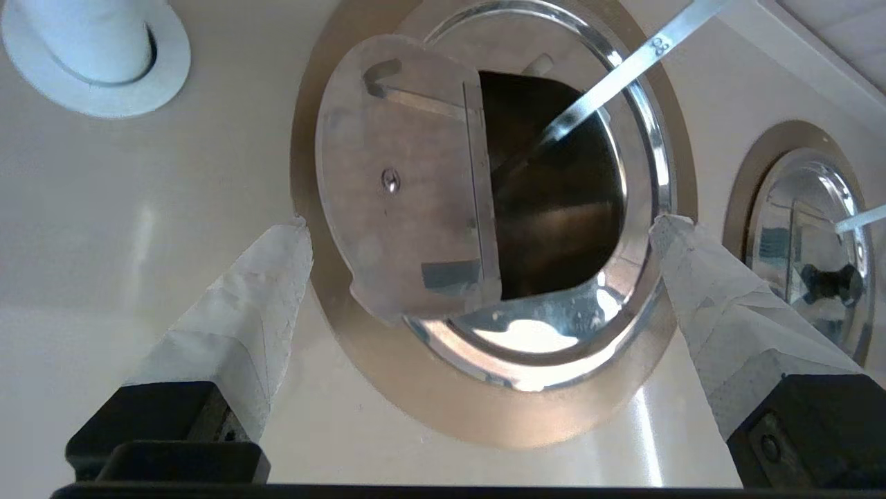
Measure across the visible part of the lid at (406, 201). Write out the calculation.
Real size ≈ 14.0 cm
Edge pixels: (389, 35), (418, 317)
Size in pixels = √((418 − 389)² + (317 − 35)²) = 283 px
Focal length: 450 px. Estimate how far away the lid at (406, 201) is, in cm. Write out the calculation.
Distance from the camera = focal length × real size ÷ size in pixels = 450 × 14.0 ÷ 283 = 22.3 cm
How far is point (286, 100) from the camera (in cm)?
21.2
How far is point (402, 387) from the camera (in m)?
0.234
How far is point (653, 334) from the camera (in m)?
0.328
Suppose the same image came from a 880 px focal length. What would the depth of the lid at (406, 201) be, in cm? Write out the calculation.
Distance from the camera = focal length × real size ÷ size in pixels = 880 × 14.0 ÷ 283 = 43.5 cm
